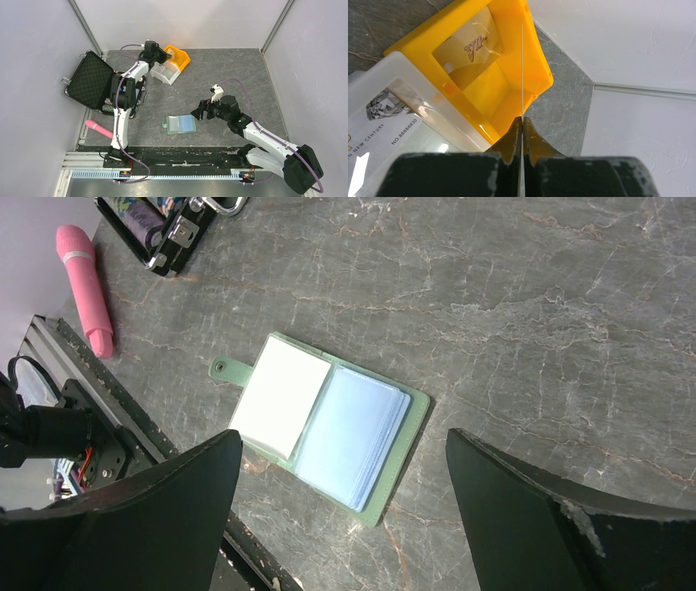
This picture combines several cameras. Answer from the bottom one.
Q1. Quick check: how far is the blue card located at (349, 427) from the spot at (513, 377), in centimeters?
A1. roughly 11.9 centimeters

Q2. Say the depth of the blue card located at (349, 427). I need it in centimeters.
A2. Depth: 26.9 centimeters.

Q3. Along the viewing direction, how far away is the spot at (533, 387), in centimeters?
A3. Estimated at 22.2 centimeters.

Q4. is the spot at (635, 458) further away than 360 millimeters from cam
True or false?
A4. False.

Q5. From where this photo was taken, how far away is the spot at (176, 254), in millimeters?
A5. It's roughly 400 millimeters from the lens.

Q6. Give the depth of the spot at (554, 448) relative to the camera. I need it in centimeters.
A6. Around 21.1 centimeters.

